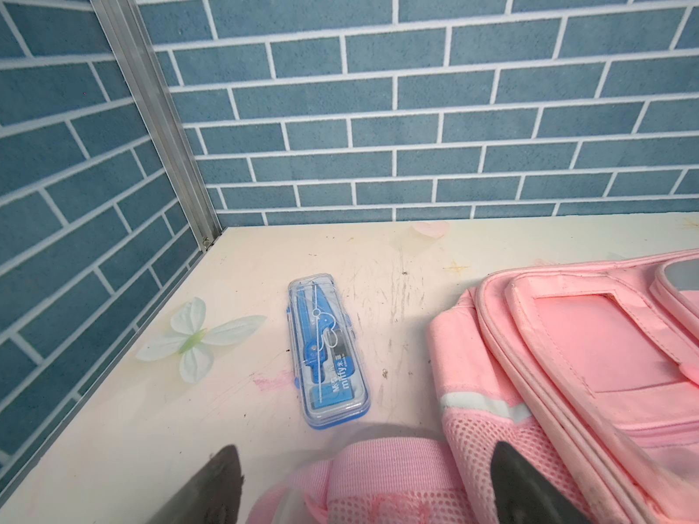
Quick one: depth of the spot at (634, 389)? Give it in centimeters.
17.0 centimeters

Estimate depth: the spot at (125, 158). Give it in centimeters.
38.7 centimeters

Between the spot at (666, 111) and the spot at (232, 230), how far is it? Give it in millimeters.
620 millimeters

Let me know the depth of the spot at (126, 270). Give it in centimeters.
37.7 centimeters

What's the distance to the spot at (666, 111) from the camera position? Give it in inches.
14.5 inches

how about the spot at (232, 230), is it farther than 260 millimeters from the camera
yep

